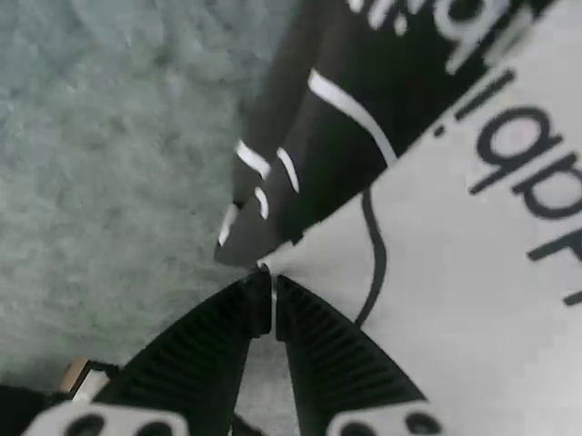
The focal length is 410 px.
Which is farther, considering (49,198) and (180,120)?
(49,198)

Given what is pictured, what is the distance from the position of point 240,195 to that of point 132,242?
0.060m

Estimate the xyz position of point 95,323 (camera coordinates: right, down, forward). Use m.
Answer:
(-0.104, 0.059, 0.225)

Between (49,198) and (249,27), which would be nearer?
(249,27)

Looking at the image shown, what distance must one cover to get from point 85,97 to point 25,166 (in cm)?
4.7

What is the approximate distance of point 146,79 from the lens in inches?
5.55

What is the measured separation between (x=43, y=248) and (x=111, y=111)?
0.088 m

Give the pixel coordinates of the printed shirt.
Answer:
[436,236]

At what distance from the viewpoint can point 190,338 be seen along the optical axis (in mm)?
99

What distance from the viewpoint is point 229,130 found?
14.8 cm

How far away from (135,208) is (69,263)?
55 mm

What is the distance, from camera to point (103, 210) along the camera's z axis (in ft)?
0.583

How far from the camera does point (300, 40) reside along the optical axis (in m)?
0.127

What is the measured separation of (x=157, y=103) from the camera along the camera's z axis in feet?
0.477

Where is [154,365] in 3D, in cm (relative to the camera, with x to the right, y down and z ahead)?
(-2.9, 3.2, 8.9)

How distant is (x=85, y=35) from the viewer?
13.5 centimetres

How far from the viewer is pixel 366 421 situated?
0.072 metres

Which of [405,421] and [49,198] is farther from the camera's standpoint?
[49,198]
